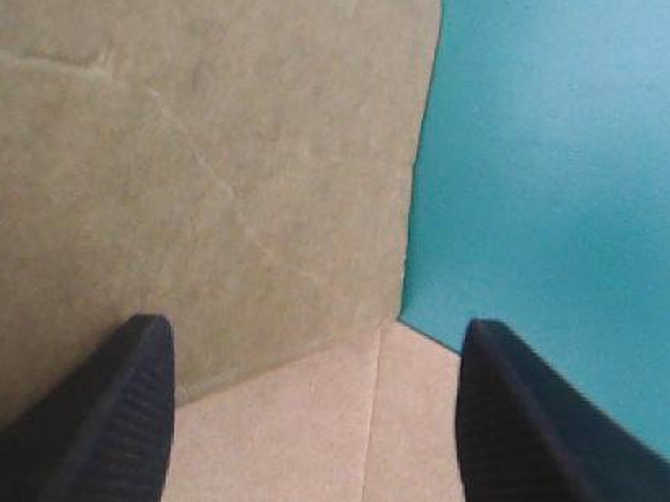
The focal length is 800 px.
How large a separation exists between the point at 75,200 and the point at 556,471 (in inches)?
2.61

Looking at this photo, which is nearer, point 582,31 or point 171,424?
point 171,424

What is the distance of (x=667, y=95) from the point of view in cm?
21.6

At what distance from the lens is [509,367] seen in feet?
0.34

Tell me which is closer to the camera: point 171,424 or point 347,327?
point 171,424

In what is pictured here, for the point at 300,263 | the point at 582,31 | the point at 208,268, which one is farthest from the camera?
the point at 582,31

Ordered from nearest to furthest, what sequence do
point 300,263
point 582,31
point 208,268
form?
1. point 208,268
2. point 300,263
3. point 582,31

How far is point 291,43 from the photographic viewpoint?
0.15m

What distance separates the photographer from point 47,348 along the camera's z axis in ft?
0.35

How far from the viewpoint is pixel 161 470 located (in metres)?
0.12

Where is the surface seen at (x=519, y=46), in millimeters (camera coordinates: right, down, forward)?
(52, -58, 226)

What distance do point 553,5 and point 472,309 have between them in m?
0.09

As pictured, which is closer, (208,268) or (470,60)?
(208,268)

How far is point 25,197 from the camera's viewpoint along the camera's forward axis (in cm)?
9.7

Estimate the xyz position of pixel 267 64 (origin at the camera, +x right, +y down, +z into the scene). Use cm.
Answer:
(-1.2, -3.4, 14.2)

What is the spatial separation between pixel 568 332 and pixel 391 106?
3.20 inches

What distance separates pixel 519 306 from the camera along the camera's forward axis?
23.4cm

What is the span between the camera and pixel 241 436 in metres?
0.27

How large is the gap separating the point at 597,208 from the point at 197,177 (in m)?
0.13

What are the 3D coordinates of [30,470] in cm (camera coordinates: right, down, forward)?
(-2.9, 2.1, 7.9)

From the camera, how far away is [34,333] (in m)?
0.10

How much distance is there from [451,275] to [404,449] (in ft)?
0.17

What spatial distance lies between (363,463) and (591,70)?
0.437 ft
